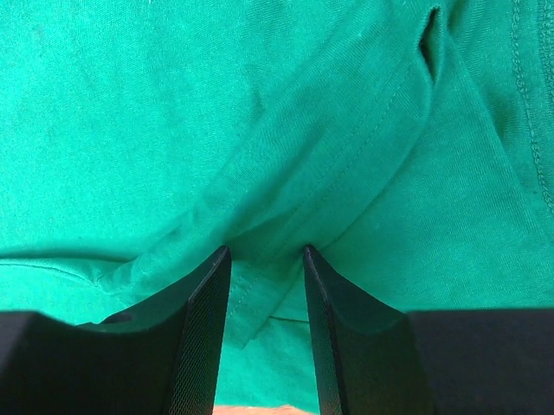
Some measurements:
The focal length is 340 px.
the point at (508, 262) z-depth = 12.6 cm
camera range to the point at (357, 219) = 13.5 cm
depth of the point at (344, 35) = 11.6 cm
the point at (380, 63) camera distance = 11.4 cm
